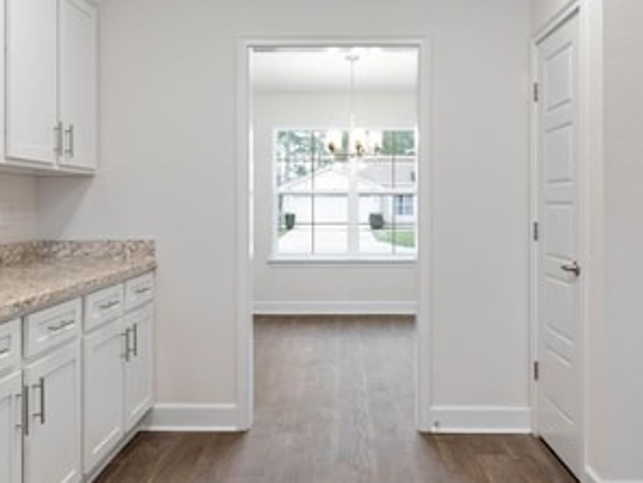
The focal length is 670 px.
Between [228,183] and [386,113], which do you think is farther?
[386,113]

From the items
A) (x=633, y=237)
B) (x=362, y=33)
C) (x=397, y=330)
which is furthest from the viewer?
(x=397, y=330)

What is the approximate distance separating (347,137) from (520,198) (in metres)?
4.16

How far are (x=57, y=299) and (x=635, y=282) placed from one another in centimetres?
226

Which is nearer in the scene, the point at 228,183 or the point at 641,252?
the point at 641,252

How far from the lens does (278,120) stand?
766 cm

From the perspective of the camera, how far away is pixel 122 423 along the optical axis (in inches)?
130

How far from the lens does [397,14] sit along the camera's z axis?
367cm

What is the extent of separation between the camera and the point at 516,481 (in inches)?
123

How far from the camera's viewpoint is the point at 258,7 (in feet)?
12.1

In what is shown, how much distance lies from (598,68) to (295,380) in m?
3.07

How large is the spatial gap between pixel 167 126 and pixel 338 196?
4233 mm

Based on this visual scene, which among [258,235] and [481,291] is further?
[258,235]

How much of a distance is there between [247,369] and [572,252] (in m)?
1.88

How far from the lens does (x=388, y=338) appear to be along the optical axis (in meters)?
6.30

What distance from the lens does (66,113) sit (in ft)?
10.8

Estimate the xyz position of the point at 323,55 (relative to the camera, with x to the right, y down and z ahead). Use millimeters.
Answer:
(25, -1792, 6295)

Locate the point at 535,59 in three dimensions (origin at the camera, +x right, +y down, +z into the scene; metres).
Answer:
(1.17, -0.99, 3.55)

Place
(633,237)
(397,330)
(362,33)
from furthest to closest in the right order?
(397,330) → (362,33) → (633,237)

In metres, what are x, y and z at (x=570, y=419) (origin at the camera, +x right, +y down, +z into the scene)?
(1.16, 0.81, 3.15)

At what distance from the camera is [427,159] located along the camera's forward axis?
3700 millimetres

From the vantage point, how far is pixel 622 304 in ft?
8.93

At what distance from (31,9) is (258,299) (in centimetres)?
508
